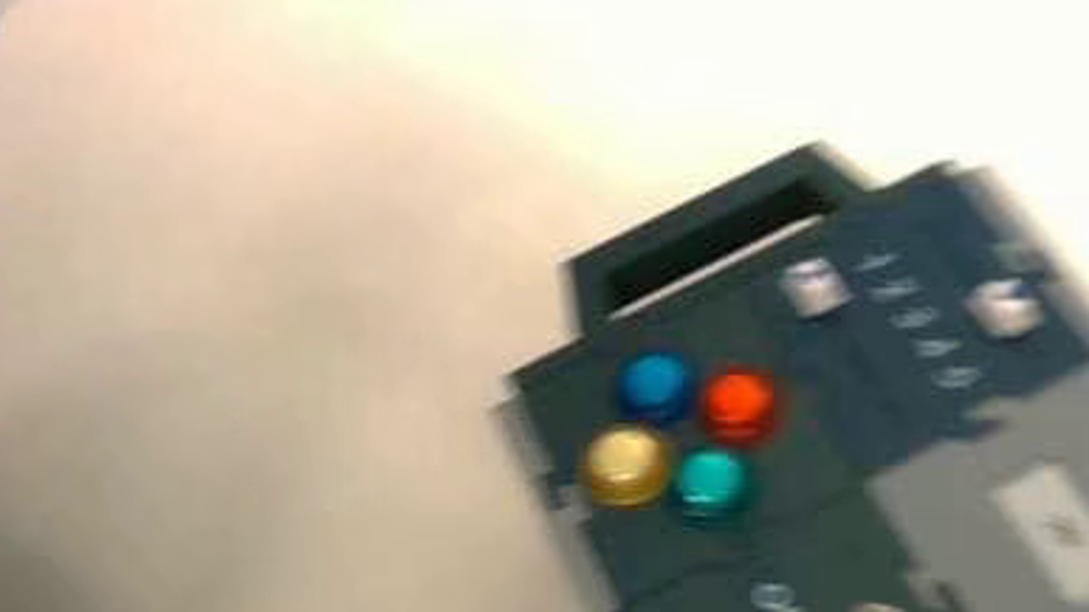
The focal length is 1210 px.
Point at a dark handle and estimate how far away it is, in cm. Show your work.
Pixel: (791, 190)
Edges: (573, 300), (843, 164)
Size in the image = sqrt((843 - 573)^2 + (300 - 164)^2) = 302 px
Physical size: about 12.4 cm
Distance from the camera = focal length * physical size / size in the image = 1210 * 12.4 / 302 = 49.7 cm
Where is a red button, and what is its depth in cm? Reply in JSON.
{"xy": [743, 396], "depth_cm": 44.3}
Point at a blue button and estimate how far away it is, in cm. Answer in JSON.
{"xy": [658, 382], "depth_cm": 45.1}
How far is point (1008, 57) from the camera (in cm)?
61.0
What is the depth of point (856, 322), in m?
0.460
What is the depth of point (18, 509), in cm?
58.4
